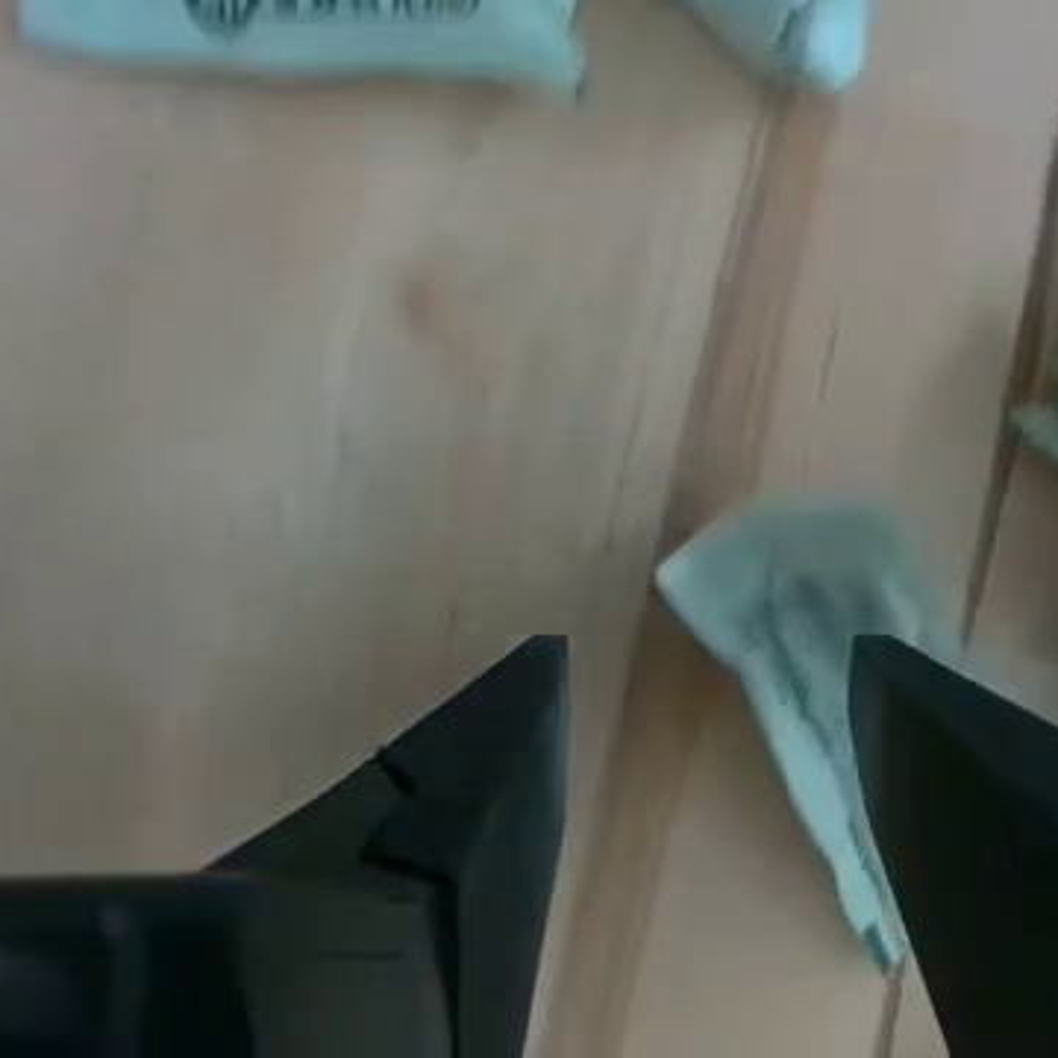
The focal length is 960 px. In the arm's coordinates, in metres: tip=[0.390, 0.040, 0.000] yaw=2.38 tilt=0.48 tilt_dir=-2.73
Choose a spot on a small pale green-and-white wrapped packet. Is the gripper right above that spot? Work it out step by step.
Small pale green-and-white wrapped packet: pixel (800, 653)
Spot straight below the gripper: (726, 683)
Offset right in the image ≈ 0.009 m
Offset up in the image ≈ 0.003 m
Image right, in the arm's axes = (cos(yaw), sin(yaw)) = (cos(2.38), sin(2.38)) = (-0.724, 0.690)
Image up, in the arm's axes = (-sin(yaw), cos(yaw)) = (-0.690, -0.724)
Move = offset right × image right + offset up × image up = 0.009 × (-0.724, 0.690) + 0.003 × (-0.690, -0.724) = (-0.009, 0.004) m
New position = tip + move = (0.390, 0.040) + (-0.009, 0.004) = (0.381, 0.044) m
Distance to move = √((-0.009)² + 0.004²) = 0.010 m
Lined up (within 0.02 m)? 0.010 < 0.02, so yes
